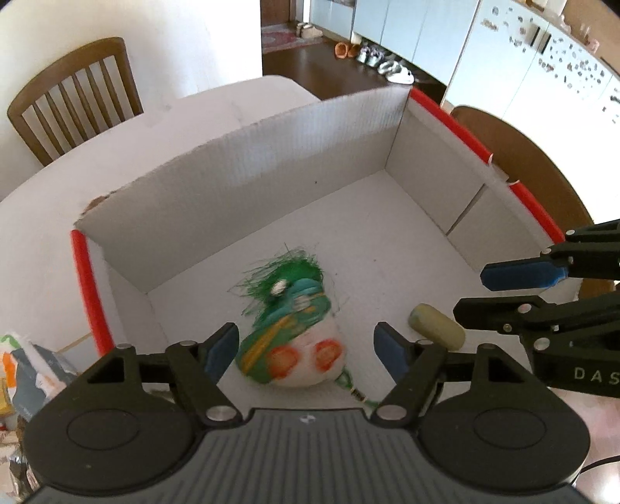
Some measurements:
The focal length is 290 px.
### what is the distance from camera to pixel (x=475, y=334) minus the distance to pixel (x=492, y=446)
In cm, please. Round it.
around 18cm

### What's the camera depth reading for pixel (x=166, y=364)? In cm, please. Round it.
around 8cm

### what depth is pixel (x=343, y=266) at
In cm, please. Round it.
around 25cm

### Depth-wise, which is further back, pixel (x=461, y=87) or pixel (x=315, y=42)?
pixel (x=315, y=42)

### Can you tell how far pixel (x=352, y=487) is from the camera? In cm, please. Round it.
around 4cm

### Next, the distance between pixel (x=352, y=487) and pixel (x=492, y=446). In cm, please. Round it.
around 3cm

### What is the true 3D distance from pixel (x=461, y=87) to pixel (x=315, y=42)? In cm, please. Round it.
around 138cm

